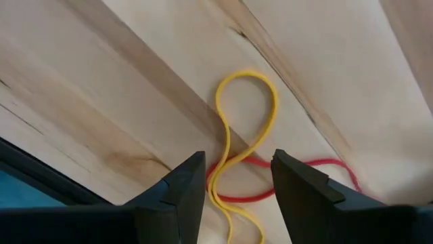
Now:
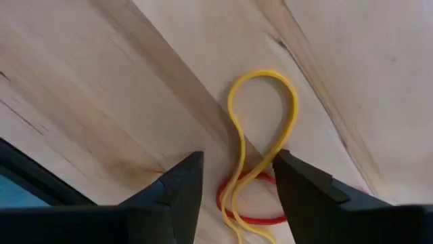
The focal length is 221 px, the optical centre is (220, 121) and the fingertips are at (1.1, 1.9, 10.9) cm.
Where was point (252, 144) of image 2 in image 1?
[237, 133]
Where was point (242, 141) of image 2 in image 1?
[227, 132]
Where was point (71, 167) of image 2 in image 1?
[70, 160]
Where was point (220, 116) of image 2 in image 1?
[206, 111]
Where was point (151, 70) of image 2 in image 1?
[138, 72]
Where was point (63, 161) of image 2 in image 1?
[62, 156]
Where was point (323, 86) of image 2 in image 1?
[289, 75]
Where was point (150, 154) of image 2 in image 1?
[142, 144]
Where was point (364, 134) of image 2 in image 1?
[329, 111]
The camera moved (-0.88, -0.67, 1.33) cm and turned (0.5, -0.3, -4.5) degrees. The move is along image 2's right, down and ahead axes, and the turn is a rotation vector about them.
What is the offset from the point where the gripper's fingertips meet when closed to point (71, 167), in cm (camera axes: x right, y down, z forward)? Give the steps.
Same point in image 1: (70, 160)
Lens distortion: small
With the camera's turn undone = (70, 160) rotated by (-0.5, 0.3, 4.5) degrees = (69, 150)
Disparity in y = 150 − 167 = -17 px
Pixels from centre = 150 − 121 = 29 px
Depth = (focal length × move down − pixels from centre × move ahead) ÷ disparity = (221 × (-0.67) − 29 × 1.33) ÷ (-17) = (-148.07 − 38.57) ÷ (-17) = -186.64 ÷ (-17) = 11.0 cm
Right of the camera = (x − centre x) × depth ÷ focal length = (71 − 220) × 11.0 ÷ 221 = -7.4 cm
Down from the camera = (y − centre y) × depth ÷ focal length = (167 − 121) × 11.0 ÷ 221 = 2.3 cm
From the fingertips = (right, down, depth) − fingertips = (-7.4, 2.3, 11.0) − (1.1, 1.9, 10.9) = (-8.5, 0.4, 0.1) cm
Would the fingertips close on that exact spot? no
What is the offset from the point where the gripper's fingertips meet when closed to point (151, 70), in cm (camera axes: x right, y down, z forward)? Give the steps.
Same point in image 1: (138, 72)
Lens distortion: small
With the camera's turn undone = (138, 72) rotated by (-0.5, 0.3, 4.5) degrees = (143, 68)
Disparity in x = 143 − 151 = -8 px, too small to triangulate
Estimated depth ≈ 9.0 cm
Right of the camera = (x − centre x) × depth ÷ focal length = (151 − 220) × 9.0 ÷ 221 = -2.8 cm
Down from the camera = (y − centre y) × depth ÷ focal length = (70 − 121) × 9.0 ÷ 221 = -2.1 cm
From the fingertips = (right, down, depth) − fingertips = (-2.8, -2.1, 9.0) − (1.1, 1.9, 10.9) = (-3.9, -4.0, -1.9) cm
Would the fingertips close on that exact spot? no
